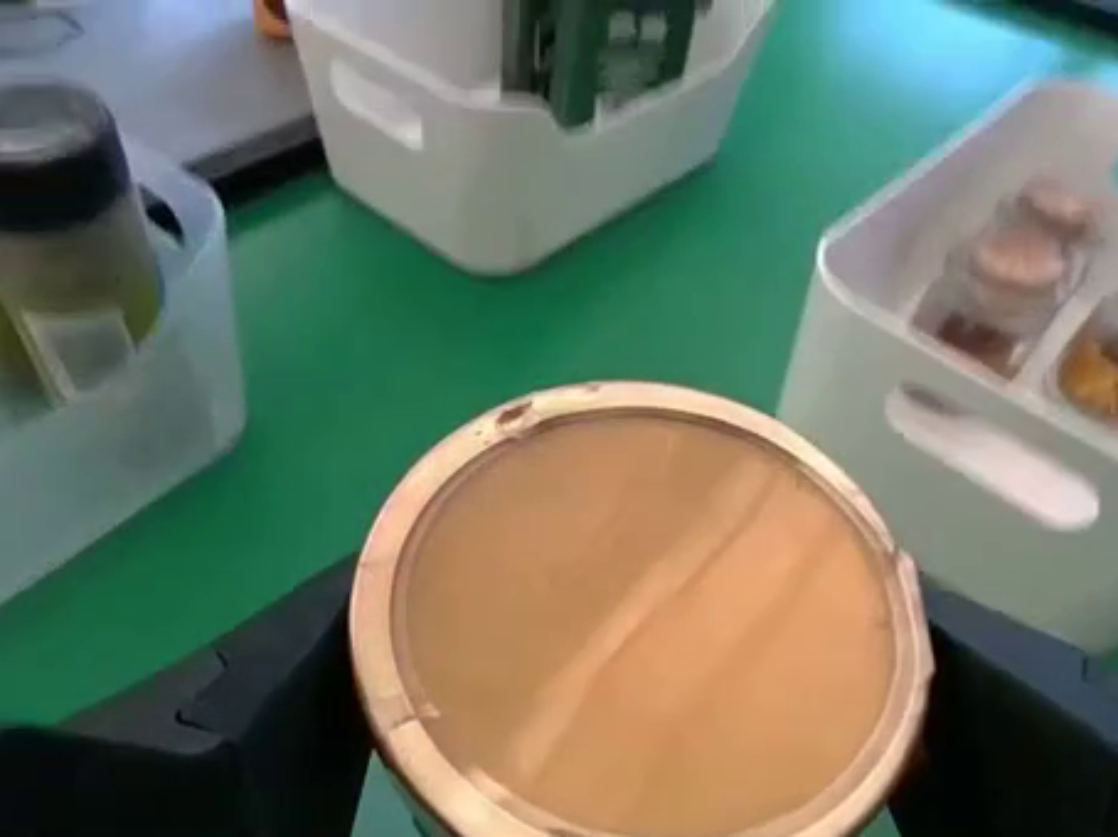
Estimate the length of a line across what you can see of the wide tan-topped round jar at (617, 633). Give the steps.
Actual size ≈ 5.7 cm
Endpoints: (350, 633), (927, 633)
Apparent size = 927 - 350 = 577 px
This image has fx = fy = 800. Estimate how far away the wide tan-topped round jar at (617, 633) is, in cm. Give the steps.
Depth = focal length × actual size / apparent size = 800 × 5.7 / 577 = 7.9 cm
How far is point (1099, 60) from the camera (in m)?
0.520
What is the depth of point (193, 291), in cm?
23.4
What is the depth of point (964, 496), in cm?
22.7
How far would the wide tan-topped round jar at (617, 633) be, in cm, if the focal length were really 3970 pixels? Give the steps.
Depth = focal length × actual size / apparent size = 3970 × 5.7 / 577 = 39.2 cm
